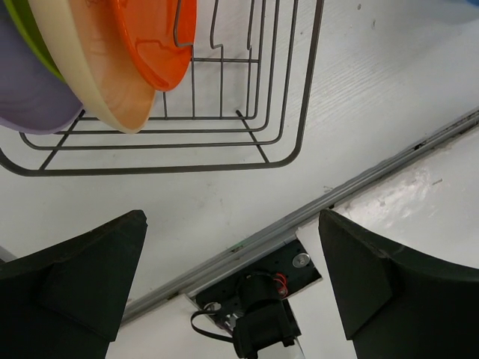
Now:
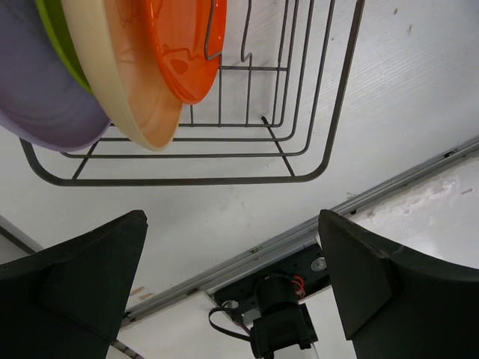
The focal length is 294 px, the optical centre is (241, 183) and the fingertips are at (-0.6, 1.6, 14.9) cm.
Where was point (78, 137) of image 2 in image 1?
[47, 122]
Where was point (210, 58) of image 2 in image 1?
[181, 46]
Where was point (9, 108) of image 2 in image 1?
out of view
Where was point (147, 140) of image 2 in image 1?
[119, 123]
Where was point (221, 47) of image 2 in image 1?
[193, 39]
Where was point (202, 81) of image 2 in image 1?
[174, 70]
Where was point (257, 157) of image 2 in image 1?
[232, 146]
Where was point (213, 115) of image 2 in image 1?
[187, 109]
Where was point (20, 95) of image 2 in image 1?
out of view
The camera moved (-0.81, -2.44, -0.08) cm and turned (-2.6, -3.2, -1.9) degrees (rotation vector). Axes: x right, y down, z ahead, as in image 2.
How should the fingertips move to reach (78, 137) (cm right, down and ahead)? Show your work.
Same point in image 1: (47, 122)
Lens distortion: small
Corrected for the turn = (47, 122) rotated by (2.6, 3.2, 1.9) degrees = (70, 104)
Shift in y = 104 - 137 = -33 px
Pixels from centre = 104 - 183 = -79 px
Depth = (focal length × move down - pixels from centre × move ahead) / shift = (294 × (-2.44) - (-79) × (-0.08)) / (-33) = (-717.36 - 6.32) / (-33) = -723.68 / (-33) = 21.9 cm
Right of the camera ≈ -12.3 cm
Down from the camera ≈ -3.4 cm
From the fingertips = (right, down, depth) - fingertips = (-12.3, -3.4, 21.9) - (-0.6, 1.6, 14.9) = (-11.7, -5.0, 7.0) cm
Is that point where the fingertips would close? no
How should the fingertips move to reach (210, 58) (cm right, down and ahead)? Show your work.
Same point in image 1: (181, 46)
Lens distortion: small
Corrected for the turn = (181, 46) rotated by (2.6, 3.2, 1.9) degrees = (202, 29)
Shift in y = 29 - 58 = -29 px
Pixels from centre = 29 - 183 = -154 px
Depth = (focal length × move down - pixels from centre × move ahead) / shift = (294 × (-2.44) - (-154) × (-0.08)) / (-29) = (-717.36 - 12.32) / (-29) = -729.68 / (-29) = 25.2 cm
Right of the camera = (x - centre x) × depth / focal length = (210 - 241) × 25.2 / 294 = -2.7 cm
Down from the camera = (y - centre y) × depth / focal length = (58 - 183) × 25.2 / 294 = -10.7 cm
From the fingertips = (right, down, depth) - fingertips = (-2.7, -10.7, 25.2) - (-0.6, 1.6, 14.9) = (-2.1, -12.3, 10.3) cm
Is that point where the fingertips would close? no
